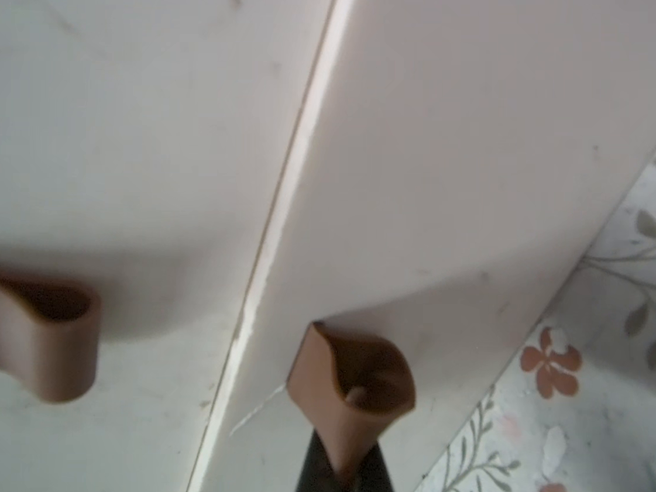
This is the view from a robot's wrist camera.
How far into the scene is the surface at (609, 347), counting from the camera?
It's 8.8 cm away.

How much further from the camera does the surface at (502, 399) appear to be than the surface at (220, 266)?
3.2 cm farther.

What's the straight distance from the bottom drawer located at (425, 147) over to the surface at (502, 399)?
They're about 7.8 cm apart.

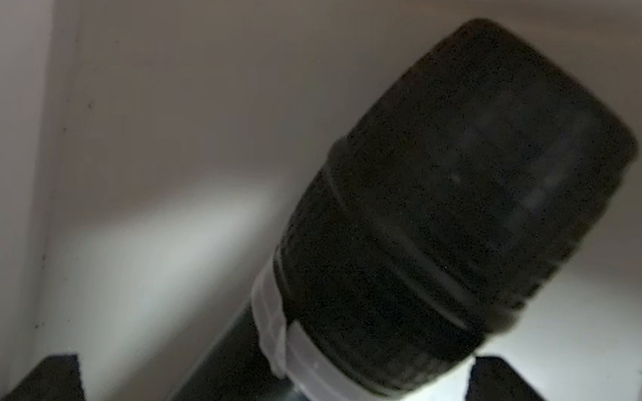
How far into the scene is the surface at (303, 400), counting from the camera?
It's 10.5 cm away.

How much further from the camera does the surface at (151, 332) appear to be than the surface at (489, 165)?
7.4 cm farther.

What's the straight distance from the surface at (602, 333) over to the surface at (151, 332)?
They're about 12.2 cm apart.

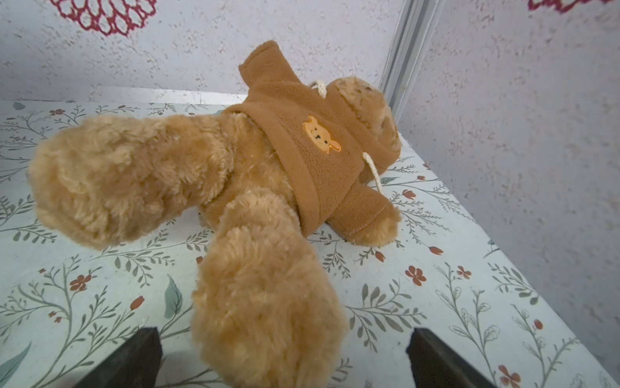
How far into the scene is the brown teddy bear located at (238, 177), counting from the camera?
It's 18.5 cm away.

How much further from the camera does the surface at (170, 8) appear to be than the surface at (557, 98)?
8.6 cm farther.

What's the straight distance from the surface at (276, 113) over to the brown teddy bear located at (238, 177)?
They're about 6.2 cm apart.

